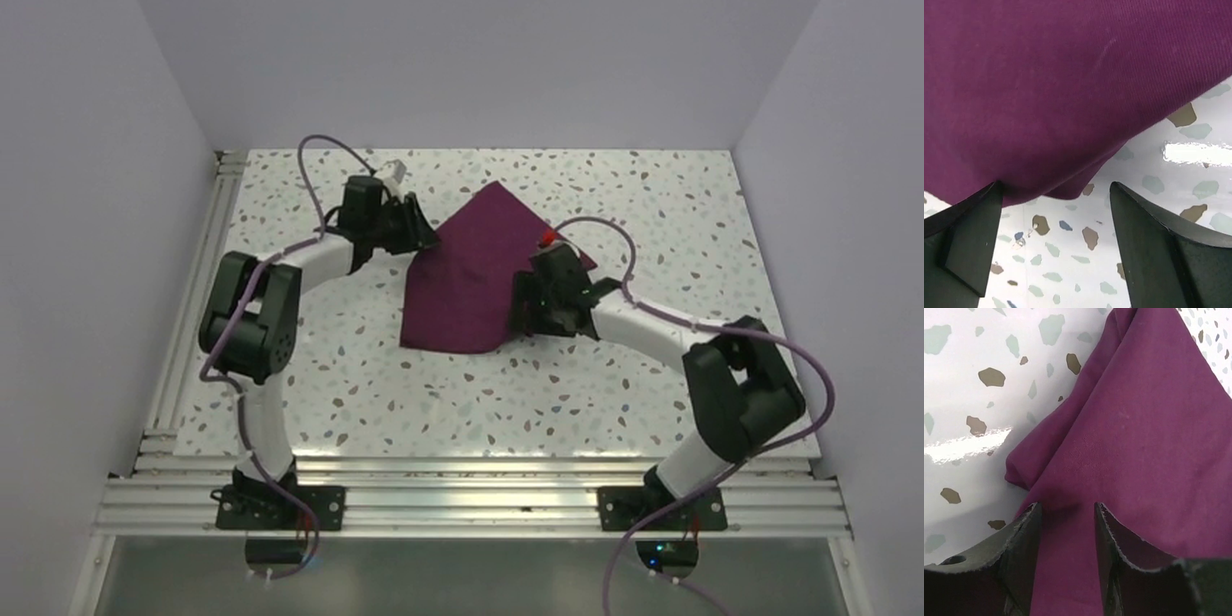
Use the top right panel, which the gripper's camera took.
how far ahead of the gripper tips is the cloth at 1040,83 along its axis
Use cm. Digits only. 1.0
